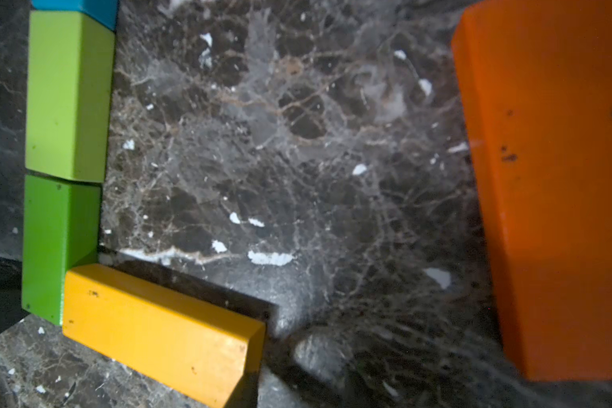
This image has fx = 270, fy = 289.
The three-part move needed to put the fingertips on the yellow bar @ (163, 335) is 5.1cm left, 1.0cm up and 1.2cm forward.
